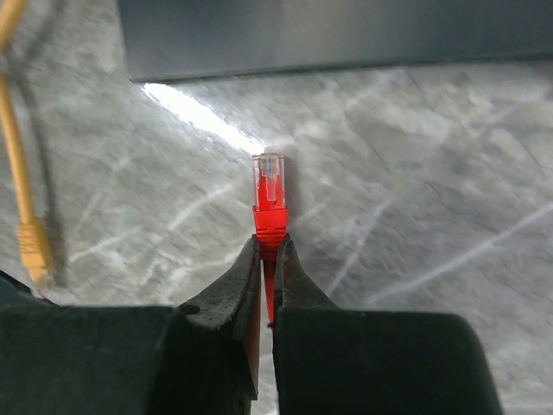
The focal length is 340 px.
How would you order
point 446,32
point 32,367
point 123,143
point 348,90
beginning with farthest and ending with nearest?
point 123,143 > point 348,90 > point 446,32 > point 32,367

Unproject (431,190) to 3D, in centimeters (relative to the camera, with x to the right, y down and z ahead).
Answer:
(5.9, -0.6, 13.5)

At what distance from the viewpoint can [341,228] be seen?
146mm

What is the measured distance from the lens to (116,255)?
0.560ft

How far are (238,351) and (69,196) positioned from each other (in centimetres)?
14.5

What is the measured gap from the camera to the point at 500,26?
0.09m

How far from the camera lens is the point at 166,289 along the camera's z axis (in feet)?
0.56

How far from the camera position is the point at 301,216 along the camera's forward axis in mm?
147

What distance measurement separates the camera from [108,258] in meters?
0.17

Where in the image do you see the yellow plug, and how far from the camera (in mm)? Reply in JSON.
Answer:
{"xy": [33, 242], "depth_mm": 159}

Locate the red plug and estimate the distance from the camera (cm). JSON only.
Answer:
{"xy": [270, 192], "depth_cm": 13.1}

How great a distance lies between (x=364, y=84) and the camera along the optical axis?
0.13 m

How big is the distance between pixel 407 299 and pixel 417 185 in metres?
0.05

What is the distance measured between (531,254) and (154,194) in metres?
0.16

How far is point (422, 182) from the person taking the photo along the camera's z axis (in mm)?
134

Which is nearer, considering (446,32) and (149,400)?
(149,400)

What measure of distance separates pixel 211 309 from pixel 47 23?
145 mm

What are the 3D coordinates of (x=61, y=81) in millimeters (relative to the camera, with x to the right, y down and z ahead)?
(-97, -54, 148)

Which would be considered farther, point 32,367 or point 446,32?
point 446,32
